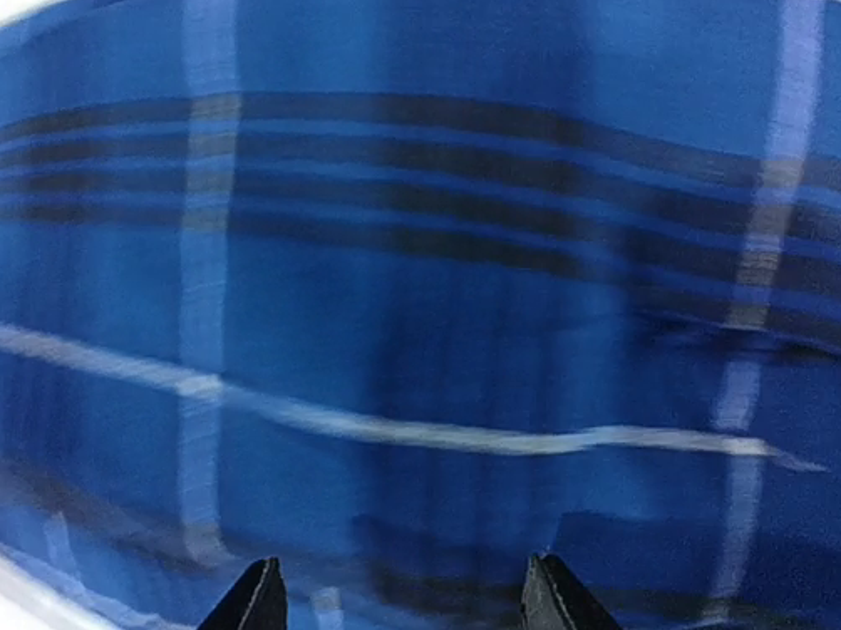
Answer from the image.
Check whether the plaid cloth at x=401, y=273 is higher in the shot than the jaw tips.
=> Yes.
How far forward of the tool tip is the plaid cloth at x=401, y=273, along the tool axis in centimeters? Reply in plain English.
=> The axial distance from the jaws to the plaid cloth is 5.3 cm.
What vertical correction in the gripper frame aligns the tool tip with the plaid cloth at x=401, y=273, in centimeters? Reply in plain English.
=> In the gripper's own frame, the vertical correction needed to align with the plaid cloth at x=401, y=273 is 3.8 cm up.
